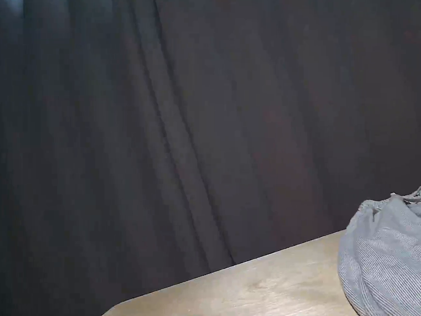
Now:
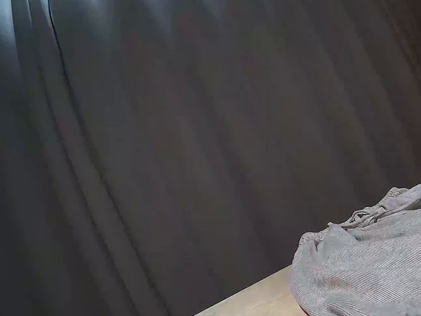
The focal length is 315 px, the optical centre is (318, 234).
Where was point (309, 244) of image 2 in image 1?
[366, 212]
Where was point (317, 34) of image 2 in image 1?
out of view
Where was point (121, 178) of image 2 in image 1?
[203, 122]
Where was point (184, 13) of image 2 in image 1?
out of view
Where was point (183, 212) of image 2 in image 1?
[256, 162]
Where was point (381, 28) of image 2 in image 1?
out of view
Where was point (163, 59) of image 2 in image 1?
[254, 7]
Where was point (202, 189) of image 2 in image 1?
[277, 141]
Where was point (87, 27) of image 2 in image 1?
out of view
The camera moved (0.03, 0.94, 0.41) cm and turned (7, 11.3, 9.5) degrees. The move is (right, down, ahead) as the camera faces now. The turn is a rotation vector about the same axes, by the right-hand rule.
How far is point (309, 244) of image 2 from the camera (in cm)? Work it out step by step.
In image 1: (366, 212)
Lens distortion: small
With the camera's turn undone = (366, 212) rotated by (-7, -11.3, -9.5) degrees = (303, 248)
Disparity in x = 303 − 309 = -6 px, too small to triangulate
Depth by eye ≈ 53.5 cm
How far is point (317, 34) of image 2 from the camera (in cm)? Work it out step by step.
In image 1: out of view, so can't triangulate
Depth by eye ≈ 130.4 cm
